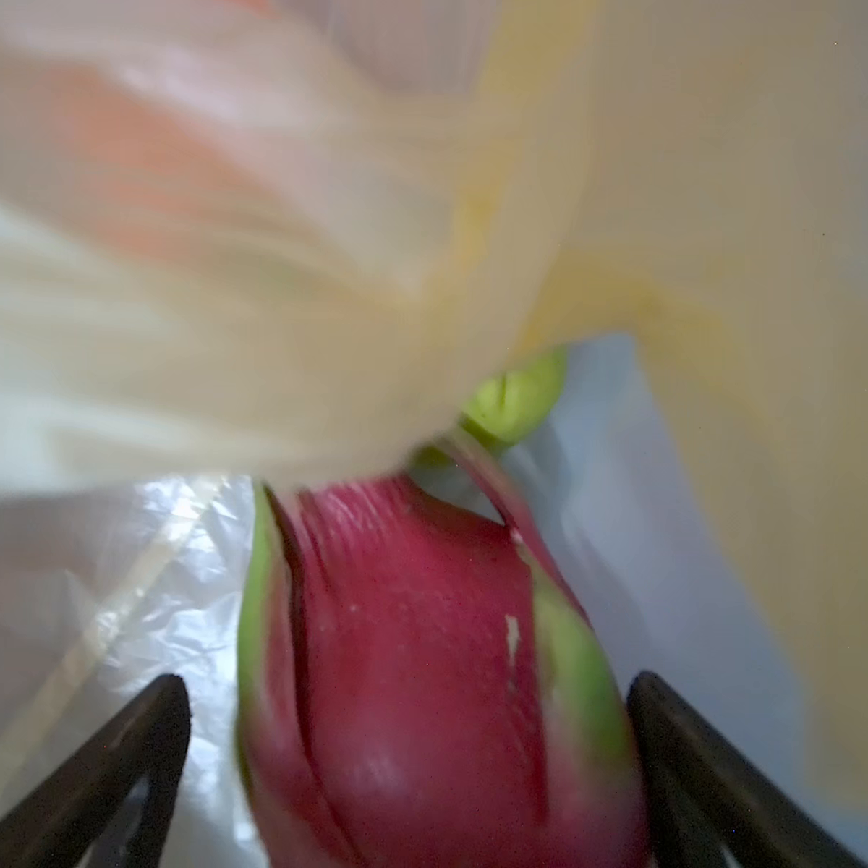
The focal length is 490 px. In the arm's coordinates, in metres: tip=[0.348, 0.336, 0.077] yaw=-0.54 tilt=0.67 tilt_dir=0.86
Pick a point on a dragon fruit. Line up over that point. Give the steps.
Dragon fruit: at (404, 638)
Where the gripper would land: (409, 701)
Offset right in the picture ≈ -0.003 m
Offset up in the picture ≈ 0.012 m
Picture right, in the arm's axes = (cos(yaw), sin(yaw)) = (cos(-0.54), sin(-0.54)) = (0.858, -0.514)
Picture up, in the arm's axes = (-sin(yaw), cos(yaw)) = (0.514, 0.858)
Move = offset right * picture right + offset up * picture up = -0.003 * (0.858, -0.514) + 0.012 * (0.514, 0.858) = (0.004, 0.012) m
Goal = tip + move = (0.348, 0.336) + (0.004, 0.012) = (0.352, 0.348) m
Length of the move = sqrt(0.004^2 + 0.012^2) = 0.013 m
Lined up already (within 0.02 m)? 0.013 < 0.02, so yes
